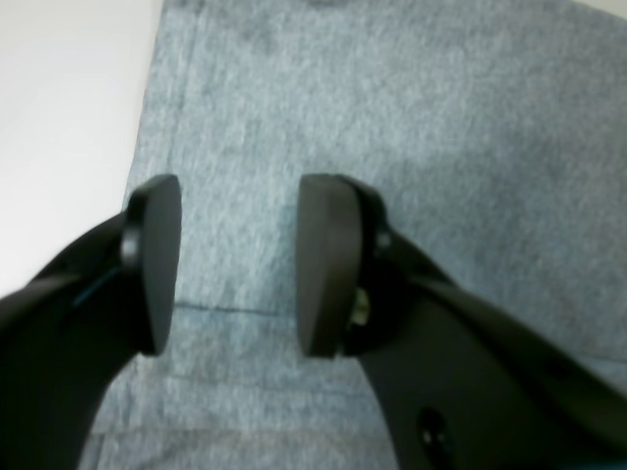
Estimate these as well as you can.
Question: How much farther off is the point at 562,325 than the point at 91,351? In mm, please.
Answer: About 192 mm.

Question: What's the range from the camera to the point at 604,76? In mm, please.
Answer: About 290 mm.

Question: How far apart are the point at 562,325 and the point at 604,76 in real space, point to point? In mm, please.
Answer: About 160 mm.

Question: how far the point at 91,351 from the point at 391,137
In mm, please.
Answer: About 204 mm.

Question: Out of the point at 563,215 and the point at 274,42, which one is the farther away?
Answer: The point at 563,215.

